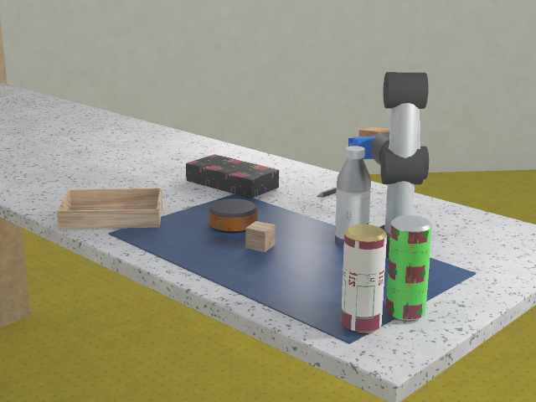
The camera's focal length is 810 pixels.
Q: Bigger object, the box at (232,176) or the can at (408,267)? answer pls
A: the box
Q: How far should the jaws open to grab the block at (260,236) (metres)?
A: 0.05 metres
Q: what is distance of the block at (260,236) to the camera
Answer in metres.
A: 1.28 metres
